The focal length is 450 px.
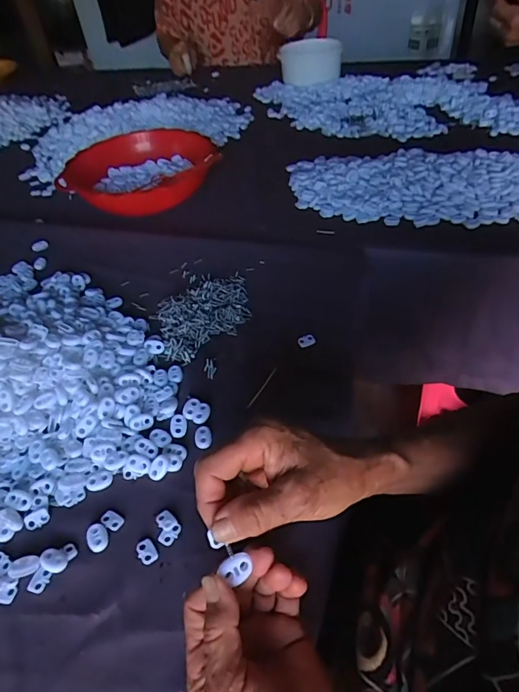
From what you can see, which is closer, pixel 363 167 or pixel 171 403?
pixel 171 403

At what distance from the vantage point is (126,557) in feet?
1.14

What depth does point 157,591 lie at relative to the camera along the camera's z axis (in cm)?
33.0

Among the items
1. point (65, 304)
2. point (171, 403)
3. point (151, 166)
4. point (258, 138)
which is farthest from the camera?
point (258, 138)

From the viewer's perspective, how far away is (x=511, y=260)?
1.904 ft

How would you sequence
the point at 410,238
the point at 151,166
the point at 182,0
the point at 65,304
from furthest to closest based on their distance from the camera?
the point at 182,0, the point at 151,166, the point at 410,238, the point at 65,304

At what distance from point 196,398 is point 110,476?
10.5 centimetres

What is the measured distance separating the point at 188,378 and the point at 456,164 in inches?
21.29

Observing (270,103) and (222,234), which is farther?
(270,103)

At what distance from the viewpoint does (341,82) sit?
3.322 ft

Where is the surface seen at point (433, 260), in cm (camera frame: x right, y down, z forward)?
(23.0, -11.3, 59.1)

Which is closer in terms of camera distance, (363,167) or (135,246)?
(135,246)

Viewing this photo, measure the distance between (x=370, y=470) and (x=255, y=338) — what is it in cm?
26.2

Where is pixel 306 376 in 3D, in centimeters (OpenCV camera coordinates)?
(5.0, 3.2, 47.2)

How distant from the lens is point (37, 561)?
34.4 cm

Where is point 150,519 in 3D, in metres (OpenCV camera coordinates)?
(-0.089, 0.142, 0.366)

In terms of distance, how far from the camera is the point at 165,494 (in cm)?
38.0

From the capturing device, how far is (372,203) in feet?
2.20

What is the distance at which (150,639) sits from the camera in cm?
30.7

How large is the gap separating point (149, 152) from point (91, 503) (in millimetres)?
629

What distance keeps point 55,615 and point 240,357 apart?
0.28 metres

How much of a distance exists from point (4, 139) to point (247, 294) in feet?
2.69

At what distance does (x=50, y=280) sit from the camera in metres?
0.58
